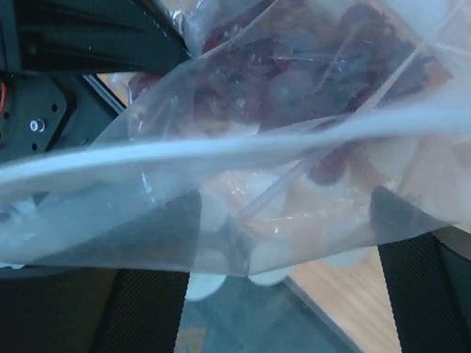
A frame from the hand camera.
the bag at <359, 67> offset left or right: Right: 3 centimeters
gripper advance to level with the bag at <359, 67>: 5 centimeters
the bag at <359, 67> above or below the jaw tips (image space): Above
